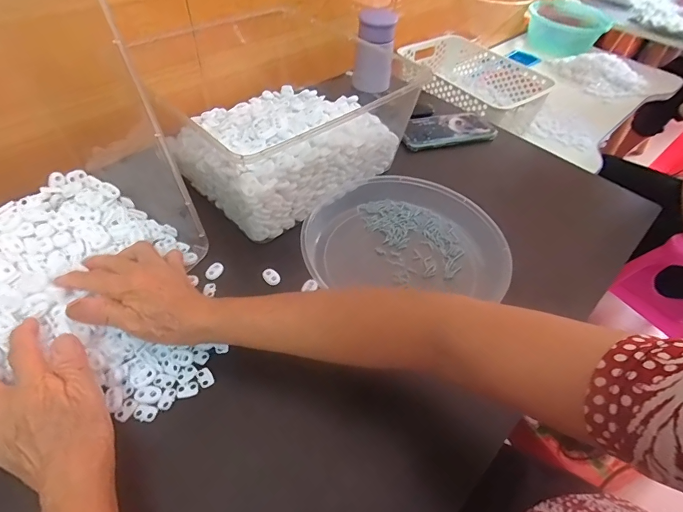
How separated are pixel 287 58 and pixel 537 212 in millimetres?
556

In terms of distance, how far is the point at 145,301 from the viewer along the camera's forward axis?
1.085ft

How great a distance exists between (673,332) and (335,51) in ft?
3.154

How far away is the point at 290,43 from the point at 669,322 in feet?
3.230

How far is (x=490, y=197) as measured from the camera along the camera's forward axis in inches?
32.22

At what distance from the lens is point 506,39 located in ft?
4.524

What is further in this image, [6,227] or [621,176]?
[621,176]

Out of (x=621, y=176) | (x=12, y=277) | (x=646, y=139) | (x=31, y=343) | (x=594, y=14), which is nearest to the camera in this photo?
(x=31, y=343)

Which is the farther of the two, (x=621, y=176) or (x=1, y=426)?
(x=621, y=176)

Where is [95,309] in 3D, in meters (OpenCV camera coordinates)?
(-0.214, 0.047, 0.335)

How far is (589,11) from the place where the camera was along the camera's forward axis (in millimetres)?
1249

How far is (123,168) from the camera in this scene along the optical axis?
45.5cm

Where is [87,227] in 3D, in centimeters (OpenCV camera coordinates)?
(-27.6, -3.1, 41.9)

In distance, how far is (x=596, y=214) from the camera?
68.2 cm

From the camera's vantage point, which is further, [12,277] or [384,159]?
[384,159]

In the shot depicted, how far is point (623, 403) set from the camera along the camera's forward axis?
193 millimetres

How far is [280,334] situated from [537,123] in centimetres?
86.4

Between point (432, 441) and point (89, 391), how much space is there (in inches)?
13.40

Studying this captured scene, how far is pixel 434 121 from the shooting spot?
0.673m

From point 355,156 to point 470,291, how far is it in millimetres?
213

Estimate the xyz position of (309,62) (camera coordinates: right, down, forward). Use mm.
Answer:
(-59, -353, 703)

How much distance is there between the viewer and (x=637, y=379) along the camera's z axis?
0.194 metres

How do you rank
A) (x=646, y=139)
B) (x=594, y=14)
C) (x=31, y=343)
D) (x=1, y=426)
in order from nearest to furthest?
(x=1, y=426)
(x=31, y=343)
(x=594, y=14)
(x=646, y=139)
